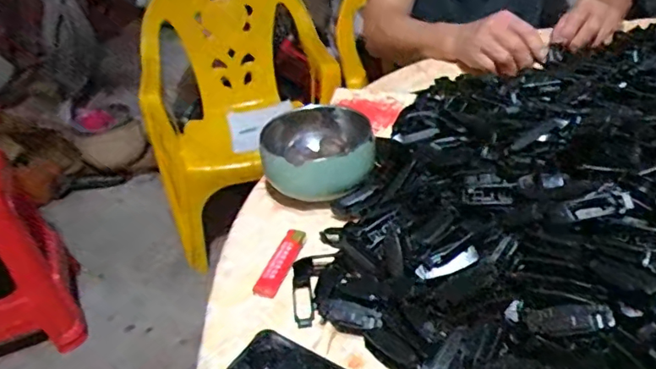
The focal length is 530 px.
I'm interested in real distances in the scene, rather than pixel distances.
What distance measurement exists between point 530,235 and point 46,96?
189.5cm

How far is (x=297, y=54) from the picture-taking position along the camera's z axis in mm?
2094

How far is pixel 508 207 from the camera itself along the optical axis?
1.398 feet

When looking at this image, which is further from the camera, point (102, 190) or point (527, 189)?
point (102, 190)

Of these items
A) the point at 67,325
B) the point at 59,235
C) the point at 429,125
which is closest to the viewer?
the point at 429,125

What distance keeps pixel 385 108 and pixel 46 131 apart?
1786 millimetres

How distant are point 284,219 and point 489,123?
221 mm

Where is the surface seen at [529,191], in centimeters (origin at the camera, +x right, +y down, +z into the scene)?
(15.7, 0.6, 41.1)

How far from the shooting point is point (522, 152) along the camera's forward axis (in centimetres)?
44.3

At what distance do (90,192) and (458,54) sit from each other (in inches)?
63.20

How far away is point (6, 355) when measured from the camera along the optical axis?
142.3 centimetres

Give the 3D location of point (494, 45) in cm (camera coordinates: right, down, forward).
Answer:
(23.5, -19.7, 74.6)

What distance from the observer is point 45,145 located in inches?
81.04

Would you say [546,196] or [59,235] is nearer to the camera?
[546,196]

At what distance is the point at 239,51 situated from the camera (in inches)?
66.80

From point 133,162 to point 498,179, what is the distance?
1.93m

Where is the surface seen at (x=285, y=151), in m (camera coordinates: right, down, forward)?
(-0.046, -0.036, 0.569)

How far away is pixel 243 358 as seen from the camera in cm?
39.7

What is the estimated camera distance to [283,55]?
201.7cm

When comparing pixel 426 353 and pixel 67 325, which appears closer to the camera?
pixel 426 353

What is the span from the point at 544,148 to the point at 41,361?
4.572ft

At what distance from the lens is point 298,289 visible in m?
0.46

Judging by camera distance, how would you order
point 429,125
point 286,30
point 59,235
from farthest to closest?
1. point 286,30
2. point 59,235
3. point 429,125
